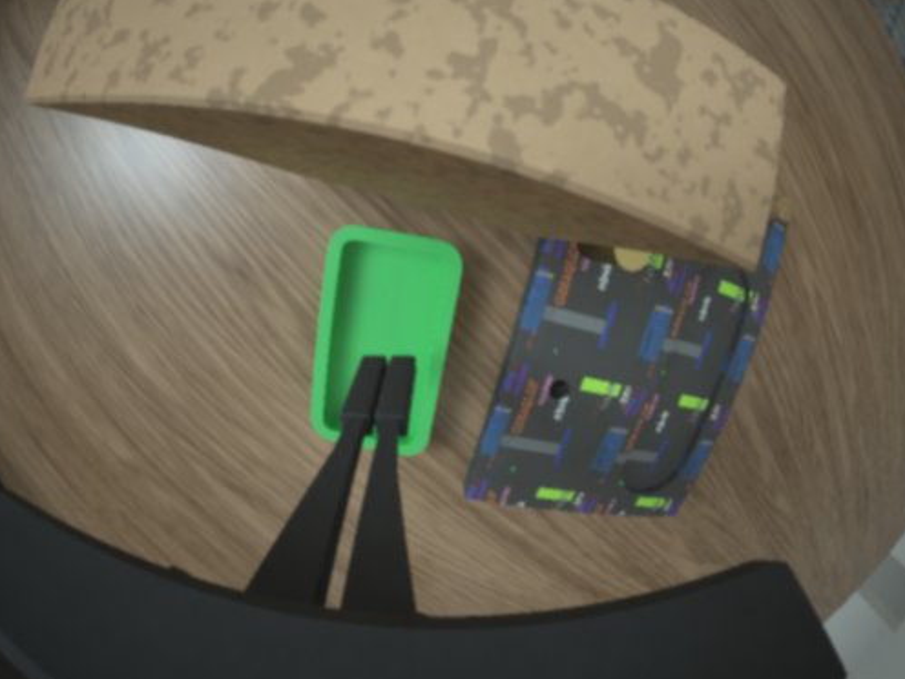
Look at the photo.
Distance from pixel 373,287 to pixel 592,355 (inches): 3.9
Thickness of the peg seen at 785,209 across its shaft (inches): 0.5
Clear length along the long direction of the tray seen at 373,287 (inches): 3.5
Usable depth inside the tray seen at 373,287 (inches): 0.3
